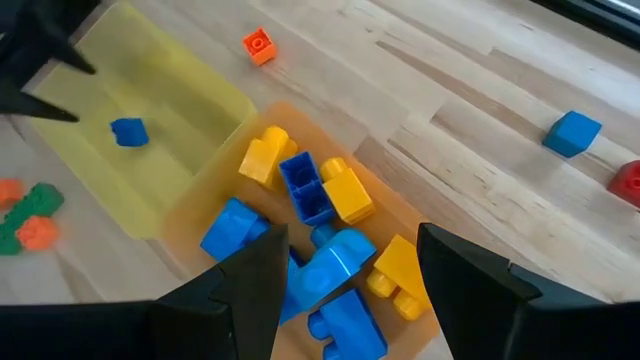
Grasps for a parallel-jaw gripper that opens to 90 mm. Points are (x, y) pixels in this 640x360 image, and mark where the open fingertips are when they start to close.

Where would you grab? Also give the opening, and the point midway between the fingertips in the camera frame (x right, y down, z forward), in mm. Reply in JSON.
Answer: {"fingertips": [[540, 124], [591, 152]], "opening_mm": 53, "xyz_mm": [239, -43, 323]}

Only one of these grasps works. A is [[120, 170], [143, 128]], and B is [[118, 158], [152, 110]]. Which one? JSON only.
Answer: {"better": "B", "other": "finger_hits_object"}

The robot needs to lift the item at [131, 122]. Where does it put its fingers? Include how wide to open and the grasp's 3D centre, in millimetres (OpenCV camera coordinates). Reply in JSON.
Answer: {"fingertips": [[124, 156], [147, 114]], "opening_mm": 62, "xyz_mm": [-249, -60, 422]}

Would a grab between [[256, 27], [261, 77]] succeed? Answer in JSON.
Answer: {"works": true}

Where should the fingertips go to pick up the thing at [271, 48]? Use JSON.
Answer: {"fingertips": [[244, 61], [279, 39]]}

